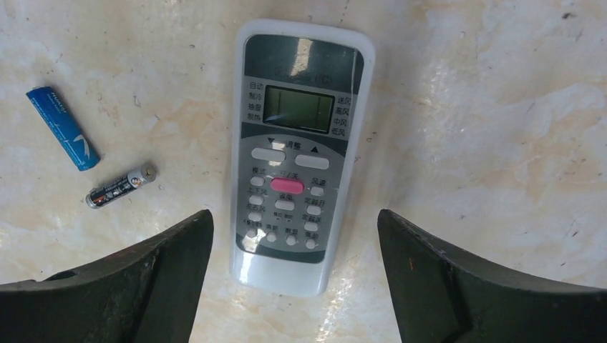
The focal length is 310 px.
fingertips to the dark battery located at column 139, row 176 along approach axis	0.02m
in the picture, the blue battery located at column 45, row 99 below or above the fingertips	Above
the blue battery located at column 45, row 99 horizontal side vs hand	Left
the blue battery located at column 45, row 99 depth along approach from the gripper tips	0.04m
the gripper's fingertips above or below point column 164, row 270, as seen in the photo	Above
